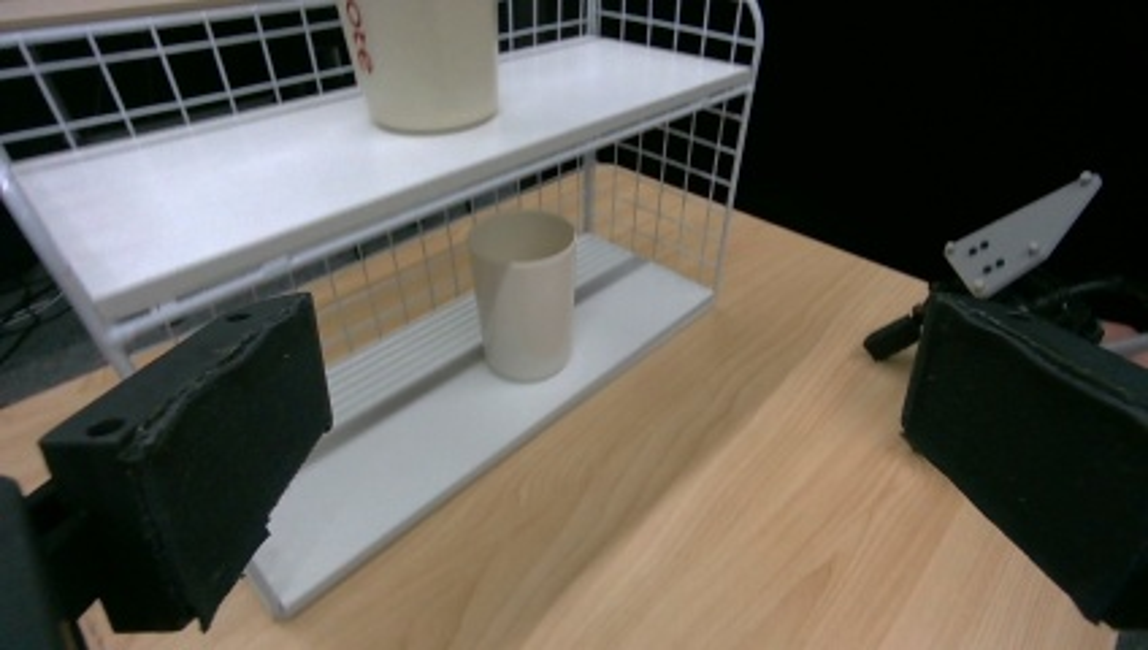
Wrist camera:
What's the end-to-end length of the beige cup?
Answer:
About 11.8 cm
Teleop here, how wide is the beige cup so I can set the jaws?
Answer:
About 6.4 cm
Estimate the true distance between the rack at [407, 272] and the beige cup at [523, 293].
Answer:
About 23.3 cm
